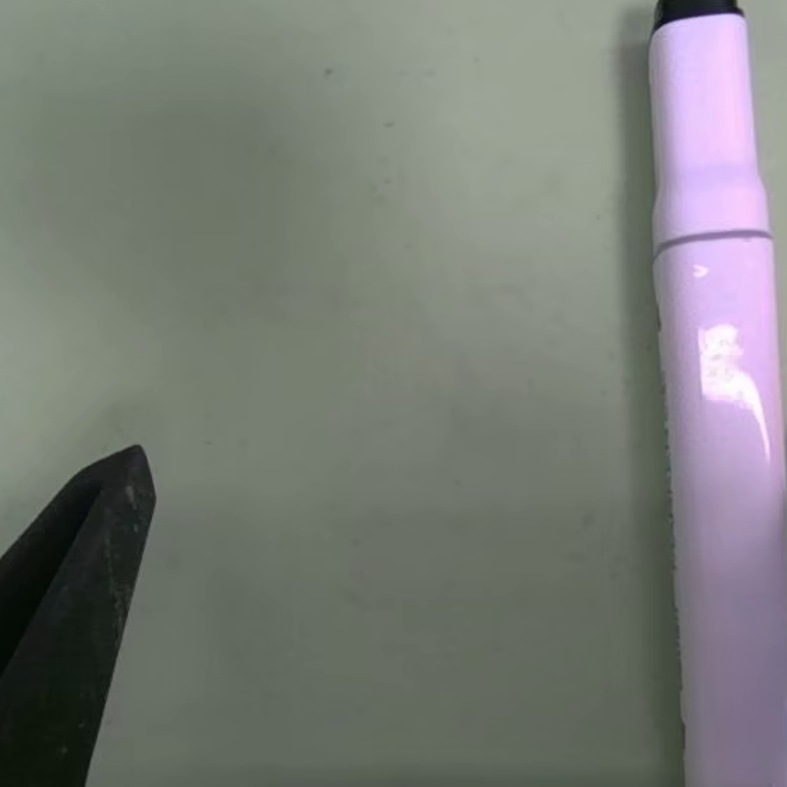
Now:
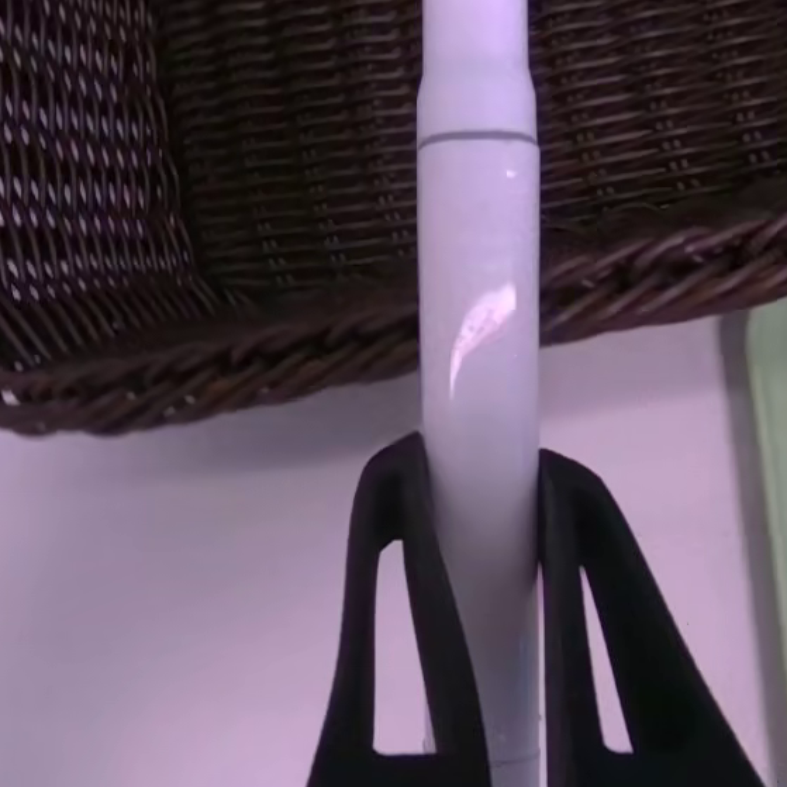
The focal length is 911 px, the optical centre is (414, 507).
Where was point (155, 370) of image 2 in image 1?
out of view
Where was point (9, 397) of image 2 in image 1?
out of view
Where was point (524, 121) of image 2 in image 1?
moved
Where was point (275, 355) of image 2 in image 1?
out of view
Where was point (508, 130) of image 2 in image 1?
moved
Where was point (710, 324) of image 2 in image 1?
out of view
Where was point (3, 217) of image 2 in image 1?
out of view
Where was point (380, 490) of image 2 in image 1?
on the gripper
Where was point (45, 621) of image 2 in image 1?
out of view
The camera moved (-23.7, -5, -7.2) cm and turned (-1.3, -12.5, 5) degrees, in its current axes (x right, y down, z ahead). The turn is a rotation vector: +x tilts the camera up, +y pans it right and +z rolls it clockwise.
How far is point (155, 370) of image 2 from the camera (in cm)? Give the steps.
Same point in image 1: out of view, so can't triangulate
Estimated depth ≈ 21.3 cm
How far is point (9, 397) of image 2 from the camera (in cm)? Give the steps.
Same point in image 1: out of view, so can't triangulate
Estimated depth ≈ 22.9 cm
